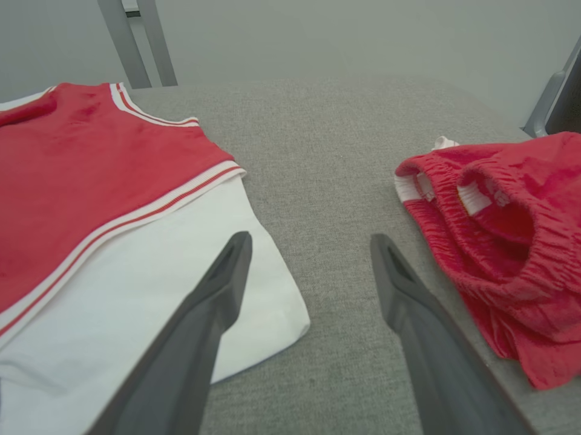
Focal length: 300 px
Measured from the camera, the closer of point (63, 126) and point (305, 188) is point (305, 188).
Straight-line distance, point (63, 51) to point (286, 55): 427mm.
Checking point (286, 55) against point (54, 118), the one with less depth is point (54, 118).
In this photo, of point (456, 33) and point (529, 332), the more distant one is point (456, 33).
